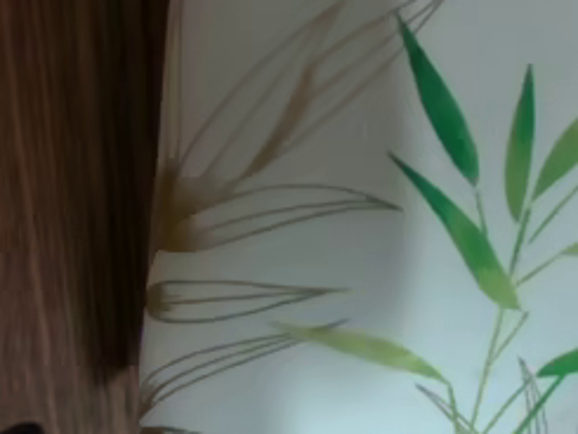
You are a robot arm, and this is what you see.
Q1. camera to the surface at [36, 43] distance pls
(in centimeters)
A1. About 10.1 cm from the camera.

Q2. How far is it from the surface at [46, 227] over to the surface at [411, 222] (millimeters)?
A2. Around 56 mm, point to point.

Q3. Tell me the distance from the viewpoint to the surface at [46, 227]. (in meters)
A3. The camera is 0.109 m from the surface at [46, 227].

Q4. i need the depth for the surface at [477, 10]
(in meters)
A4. 0.069 m.

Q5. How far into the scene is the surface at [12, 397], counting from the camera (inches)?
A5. Its depth is about 4.7 in.

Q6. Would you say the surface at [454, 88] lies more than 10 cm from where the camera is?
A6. Nope

